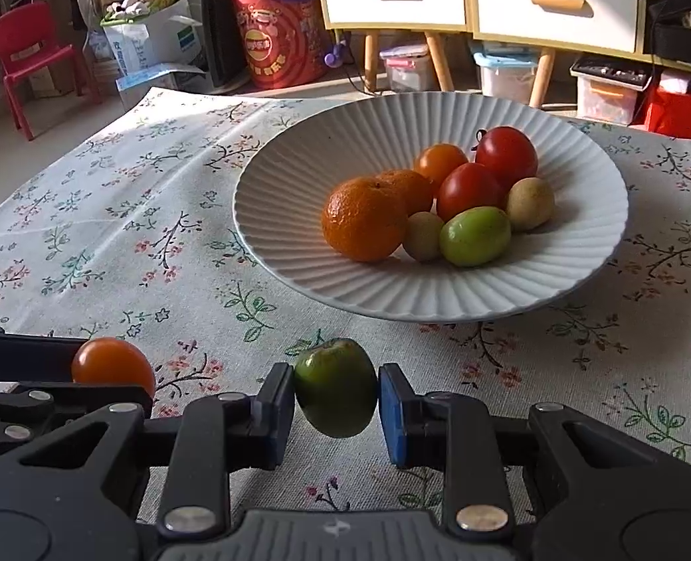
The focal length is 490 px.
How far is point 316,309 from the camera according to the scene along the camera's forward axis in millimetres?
250

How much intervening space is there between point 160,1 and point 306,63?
57.3 centimetres

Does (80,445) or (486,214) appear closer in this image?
(80,445)

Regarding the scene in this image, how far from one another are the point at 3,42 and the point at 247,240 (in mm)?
2033

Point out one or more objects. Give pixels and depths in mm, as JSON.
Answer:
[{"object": "large orange", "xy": [363, 219], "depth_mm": 224}, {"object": "green fruit", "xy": [335, 387], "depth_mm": 131}]

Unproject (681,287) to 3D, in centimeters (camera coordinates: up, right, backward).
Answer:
(-0.5, 17.2, -21.1)

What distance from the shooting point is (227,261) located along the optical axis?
282 mm

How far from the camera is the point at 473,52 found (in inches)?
44.29

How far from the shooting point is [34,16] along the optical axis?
1500mm

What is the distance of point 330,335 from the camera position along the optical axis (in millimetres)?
235

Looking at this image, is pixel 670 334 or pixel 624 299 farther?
pixel 624 299

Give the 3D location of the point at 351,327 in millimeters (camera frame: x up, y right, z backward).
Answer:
(-23, 3, -237)

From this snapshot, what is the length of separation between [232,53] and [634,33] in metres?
1.12

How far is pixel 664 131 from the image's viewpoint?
0.91 meters

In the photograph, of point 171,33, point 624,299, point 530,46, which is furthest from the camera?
point 171,33

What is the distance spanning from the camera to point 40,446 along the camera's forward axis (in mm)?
68

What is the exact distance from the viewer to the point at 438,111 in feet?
1.05

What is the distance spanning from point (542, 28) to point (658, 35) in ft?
0.86
